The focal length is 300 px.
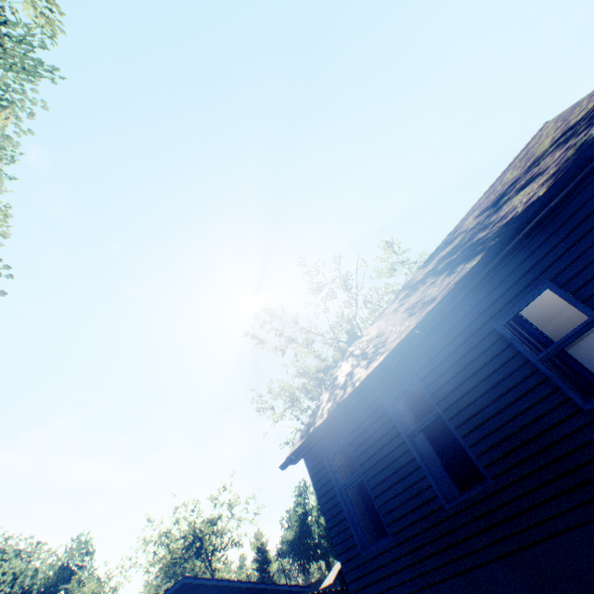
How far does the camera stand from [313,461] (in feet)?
26.3

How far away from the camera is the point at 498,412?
15.8 feet

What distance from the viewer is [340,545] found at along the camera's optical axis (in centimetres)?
687

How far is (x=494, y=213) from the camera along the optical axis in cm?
672

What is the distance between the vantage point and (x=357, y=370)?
8.16 m

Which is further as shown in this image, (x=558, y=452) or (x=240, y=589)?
(x=240, y=589)

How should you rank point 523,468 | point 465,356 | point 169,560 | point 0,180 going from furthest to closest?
point 169,560, point 0,180, point 465,356, point 523,468

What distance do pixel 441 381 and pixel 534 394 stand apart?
1428mm

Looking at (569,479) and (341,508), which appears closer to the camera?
(569,479)

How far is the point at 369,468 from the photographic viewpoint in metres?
6.57

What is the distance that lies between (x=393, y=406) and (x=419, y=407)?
6649 millimetres

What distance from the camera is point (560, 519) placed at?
404cm

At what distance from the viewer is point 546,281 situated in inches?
179

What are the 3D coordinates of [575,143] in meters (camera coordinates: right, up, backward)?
(4.60, 2.54, -4.90)

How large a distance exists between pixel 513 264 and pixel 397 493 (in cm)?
486

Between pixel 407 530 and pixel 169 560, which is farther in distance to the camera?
pixel 169 560

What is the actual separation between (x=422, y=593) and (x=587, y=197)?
279 inches

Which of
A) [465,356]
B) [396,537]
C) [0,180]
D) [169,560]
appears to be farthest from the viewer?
[169,560]

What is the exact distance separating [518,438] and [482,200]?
26.4 feet

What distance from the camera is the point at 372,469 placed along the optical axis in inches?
256

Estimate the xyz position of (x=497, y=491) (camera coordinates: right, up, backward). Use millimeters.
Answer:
(3140, -3038, -4641)

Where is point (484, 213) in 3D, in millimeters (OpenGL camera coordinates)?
(5015, 2253, -7965)

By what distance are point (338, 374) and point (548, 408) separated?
755 centimetres
